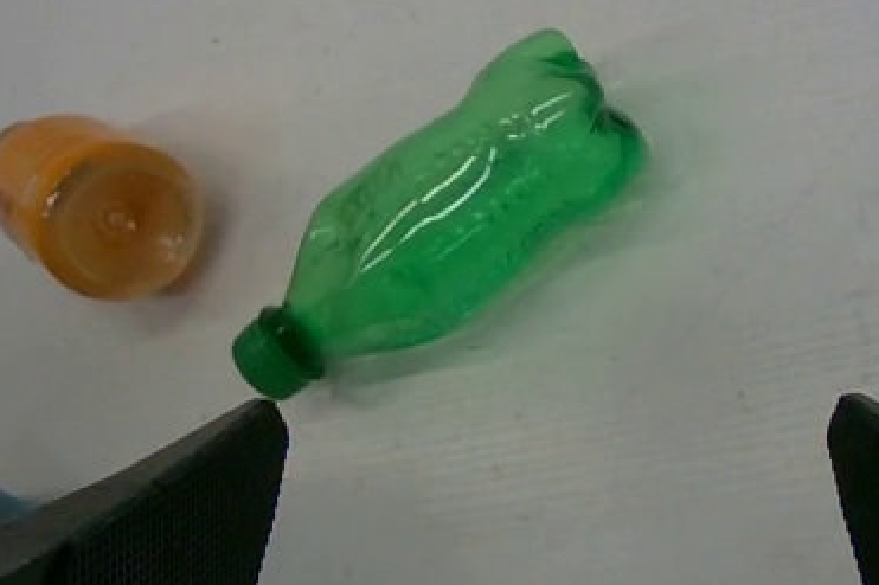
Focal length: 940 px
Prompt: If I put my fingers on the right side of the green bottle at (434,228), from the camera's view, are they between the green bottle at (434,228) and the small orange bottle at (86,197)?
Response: no

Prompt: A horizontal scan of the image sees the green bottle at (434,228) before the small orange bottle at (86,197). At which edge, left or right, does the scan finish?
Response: left

